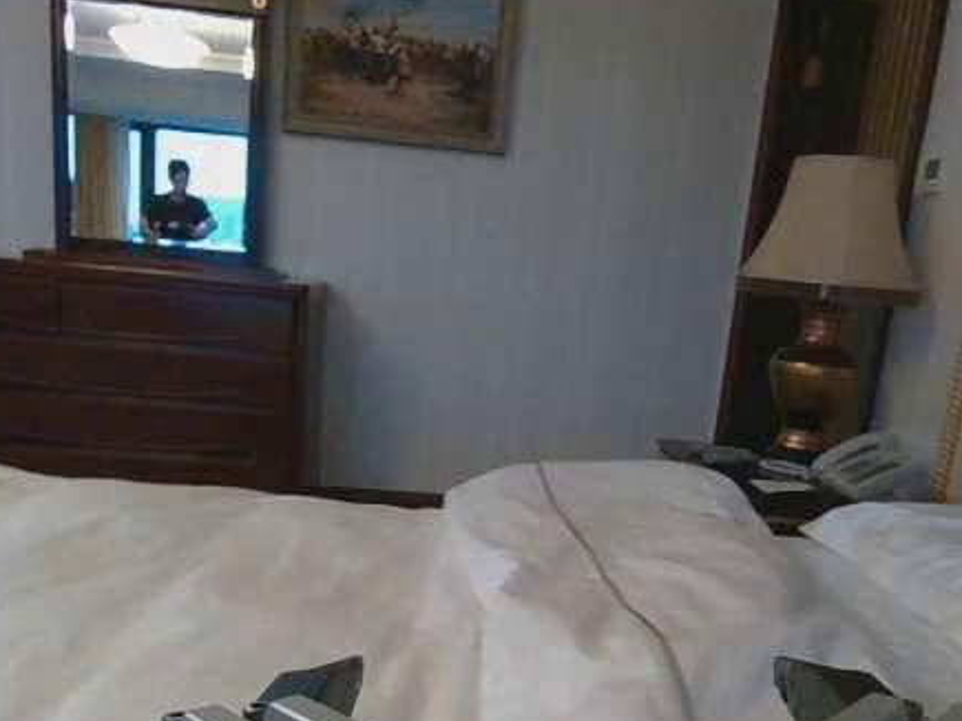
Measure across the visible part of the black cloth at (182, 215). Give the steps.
Real size: about 21.5 cm
Edge pixels: (147, 215), (208, 215)
Size in the image = 208 - 147 = 61 px
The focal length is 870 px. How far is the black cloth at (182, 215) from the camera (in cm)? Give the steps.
Depth = focal length * real size / size in the image = 870 * 21.5 / 61 = 306.6 cm
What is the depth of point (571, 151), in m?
3.179
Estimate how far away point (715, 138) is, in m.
3.219
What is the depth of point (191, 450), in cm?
280.8
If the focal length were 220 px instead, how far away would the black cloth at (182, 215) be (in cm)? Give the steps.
Depth = focal length * real size / size in the image = 220 * 21.5 / 61 = 77.5 cm
